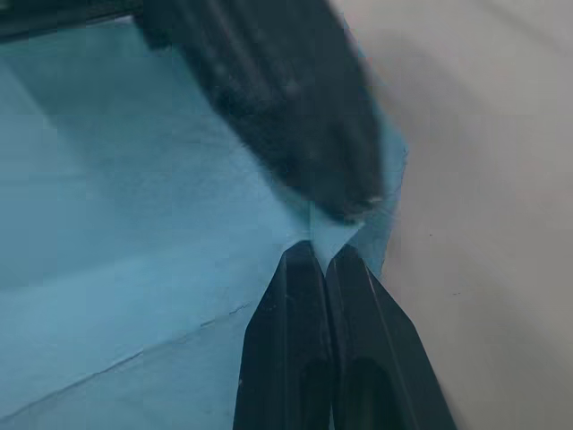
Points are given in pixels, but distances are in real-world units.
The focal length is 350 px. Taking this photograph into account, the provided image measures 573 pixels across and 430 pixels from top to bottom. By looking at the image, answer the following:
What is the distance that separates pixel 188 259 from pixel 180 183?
2.5 centimetres

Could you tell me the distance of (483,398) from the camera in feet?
0.303

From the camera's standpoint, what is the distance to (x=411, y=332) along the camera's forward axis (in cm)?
6.6

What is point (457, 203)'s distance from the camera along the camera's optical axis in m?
0.121

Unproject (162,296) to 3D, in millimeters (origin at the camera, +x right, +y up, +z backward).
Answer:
(-32, -22, -91)

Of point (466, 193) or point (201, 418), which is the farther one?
point (466, 193)

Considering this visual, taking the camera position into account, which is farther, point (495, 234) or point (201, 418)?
point (495, 234)

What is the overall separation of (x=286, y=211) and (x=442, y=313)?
0.055 m

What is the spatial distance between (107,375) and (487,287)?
109mm

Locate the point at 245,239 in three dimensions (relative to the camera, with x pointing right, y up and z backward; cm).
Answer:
(-1.2, -0.8, -9.9)

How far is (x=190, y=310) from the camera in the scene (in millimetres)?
89

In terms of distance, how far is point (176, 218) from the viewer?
102mm

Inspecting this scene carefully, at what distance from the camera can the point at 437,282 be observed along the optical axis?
0.108 metres

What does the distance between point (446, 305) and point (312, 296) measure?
57mm

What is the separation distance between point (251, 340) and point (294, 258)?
2.1 cm

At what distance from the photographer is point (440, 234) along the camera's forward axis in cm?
11.5

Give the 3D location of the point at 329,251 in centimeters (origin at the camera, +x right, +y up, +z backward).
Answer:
(1.0, -0.9, -8.0)

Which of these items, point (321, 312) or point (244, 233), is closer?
point (321, 312)

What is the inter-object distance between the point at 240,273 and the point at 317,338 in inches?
1.47

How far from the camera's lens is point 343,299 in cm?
6.9

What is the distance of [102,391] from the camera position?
8.2 centimetres
